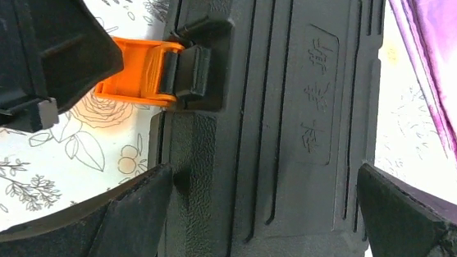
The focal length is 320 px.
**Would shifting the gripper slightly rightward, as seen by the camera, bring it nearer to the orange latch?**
No

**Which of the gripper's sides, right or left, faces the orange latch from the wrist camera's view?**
Left

